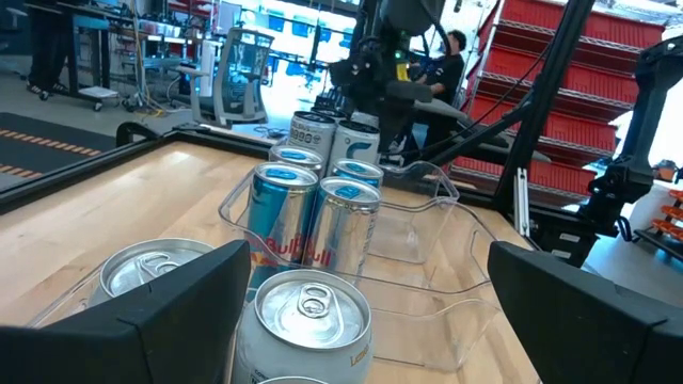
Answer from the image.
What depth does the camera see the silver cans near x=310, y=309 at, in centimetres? 16.4 centimetres.
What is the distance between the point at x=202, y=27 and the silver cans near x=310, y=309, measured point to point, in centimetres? 415.3 centimetres.
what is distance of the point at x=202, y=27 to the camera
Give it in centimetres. 359.2 centimetres.
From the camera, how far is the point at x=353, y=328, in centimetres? 16.2 centimetres.
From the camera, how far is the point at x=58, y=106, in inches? 121.8 inches.
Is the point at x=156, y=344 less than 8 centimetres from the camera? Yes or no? Yes.
